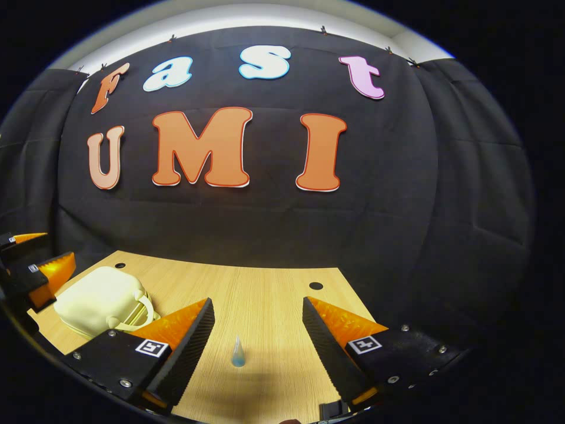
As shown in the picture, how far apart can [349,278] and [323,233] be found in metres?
0.299

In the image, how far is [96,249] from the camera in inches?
21.17

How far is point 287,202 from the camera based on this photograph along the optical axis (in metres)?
0.621

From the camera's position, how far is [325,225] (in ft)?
2.176

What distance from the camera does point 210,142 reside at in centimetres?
51.9

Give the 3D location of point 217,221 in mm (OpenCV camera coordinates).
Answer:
(-222, 35, 621)

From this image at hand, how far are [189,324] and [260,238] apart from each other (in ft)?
1.873

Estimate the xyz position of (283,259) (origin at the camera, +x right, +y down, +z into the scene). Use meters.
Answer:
(0.007, 0.207, 0.703)

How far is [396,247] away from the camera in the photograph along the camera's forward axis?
2.281 feet

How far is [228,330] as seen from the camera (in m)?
0.373

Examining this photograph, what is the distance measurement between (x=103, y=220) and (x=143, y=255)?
27.6 centimetres

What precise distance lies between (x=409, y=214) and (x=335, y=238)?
13.52 inches

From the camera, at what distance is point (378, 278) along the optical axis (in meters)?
0.751

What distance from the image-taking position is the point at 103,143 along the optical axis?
0.453 metres

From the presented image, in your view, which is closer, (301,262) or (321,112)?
(321,112)

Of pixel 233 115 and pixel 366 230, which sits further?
pixel 366 230

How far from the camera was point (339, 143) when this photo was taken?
563mm

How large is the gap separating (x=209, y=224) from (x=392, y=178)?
69.9 cm

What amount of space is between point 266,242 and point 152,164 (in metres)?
0.523

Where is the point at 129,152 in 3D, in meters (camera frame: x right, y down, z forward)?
(-0.546, -0.258, 0.490)

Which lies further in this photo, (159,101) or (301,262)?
(301,262)
